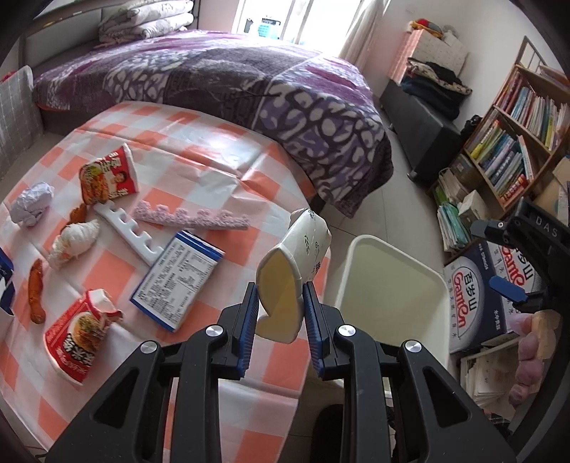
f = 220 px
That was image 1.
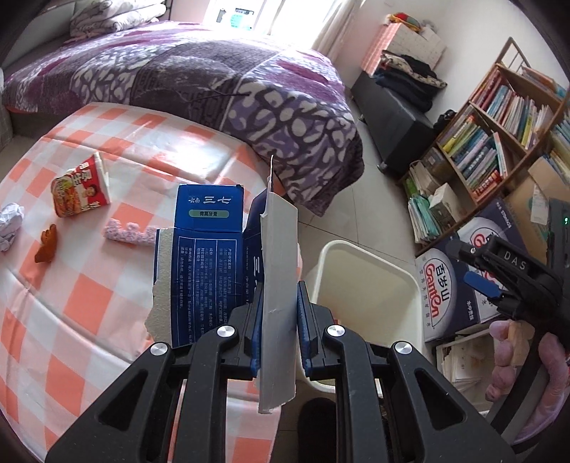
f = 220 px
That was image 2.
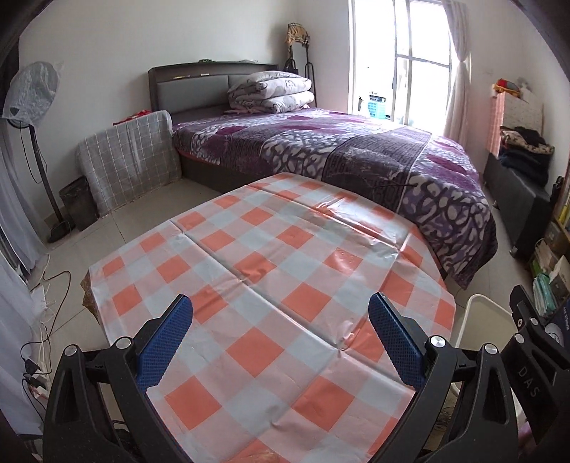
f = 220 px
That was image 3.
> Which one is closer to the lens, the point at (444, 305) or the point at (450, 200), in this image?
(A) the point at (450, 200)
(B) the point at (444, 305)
B
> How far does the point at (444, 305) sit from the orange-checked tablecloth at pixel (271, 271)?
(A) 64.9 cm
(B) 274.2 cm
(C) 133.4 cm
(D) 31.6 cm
D
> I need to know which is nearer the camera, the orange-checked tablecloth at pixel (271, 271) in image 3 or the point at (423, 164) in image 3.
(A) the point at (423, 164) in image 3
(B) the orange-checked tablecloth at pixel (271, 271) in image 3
B
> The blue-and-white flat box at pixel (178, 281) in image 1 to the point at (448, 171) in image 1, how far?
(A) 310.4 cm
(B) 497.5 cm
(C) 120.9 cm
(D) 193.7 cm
C
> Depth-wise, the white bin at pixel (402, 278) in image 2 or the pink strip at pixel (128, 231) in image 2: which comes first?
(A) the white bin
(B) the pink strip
B
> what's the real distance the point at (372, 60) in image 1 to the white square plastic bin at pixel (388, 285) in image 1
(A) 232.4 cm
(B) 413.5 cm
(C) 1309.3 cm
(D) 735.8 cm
A
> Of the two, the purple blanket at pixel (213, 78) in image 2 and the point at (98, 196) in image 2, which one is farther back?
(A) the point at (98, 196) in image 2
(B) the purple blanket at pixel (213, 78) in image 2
B
